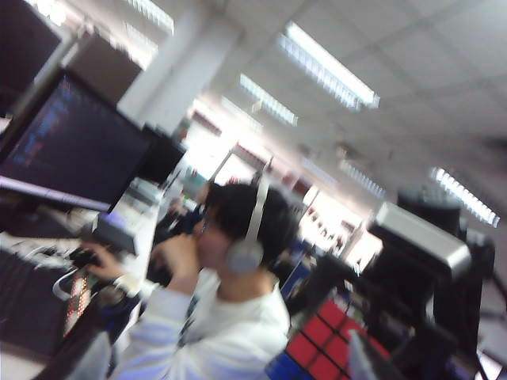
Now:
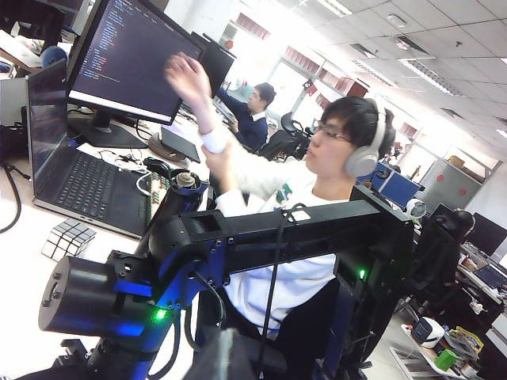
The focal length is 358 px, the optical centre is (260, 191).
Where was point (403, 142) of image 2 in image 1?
[345, 236]
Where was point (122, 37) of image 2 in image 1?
[64, 124]
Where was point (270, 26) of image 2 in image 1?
[223, 122]
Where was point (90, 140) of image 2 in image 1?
[10, 228]
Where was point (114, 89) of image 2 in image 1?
[47, 175]
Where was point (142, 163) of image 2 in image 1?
[68, 257]
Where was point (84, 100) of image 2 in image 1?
[10, 188]
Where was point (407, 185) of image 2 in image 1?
hidden
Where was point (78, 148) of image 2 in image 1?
out of view
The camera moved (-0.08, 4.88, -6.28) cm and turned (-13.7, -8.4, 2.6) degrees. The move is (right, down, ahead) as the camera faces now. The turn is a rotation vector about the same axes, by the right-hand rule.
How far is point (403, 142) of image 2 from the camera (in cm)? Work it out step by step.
Match in image 1: (345, 236)
Lens distortion: small
Without the rotation = (345, 236) rotated by (13.7, 8.4, -2.6) degrees = (403, 145)
Disparity in y = 145 - 142 = 3 px, too small to triangulate
Depth ~ 657.6 cm
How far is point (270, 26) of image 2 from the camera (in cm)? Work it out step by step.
Match in image 1: (223, 122)
Lens distortion: small
Without the rotation = (223, 122) rotated by (13.7, 8.4, -2.6) degrees = (270, 28)
Disparity in y = 28 - 26 = 2 px, too small to triangulate
Depth ~ 627.2 cm
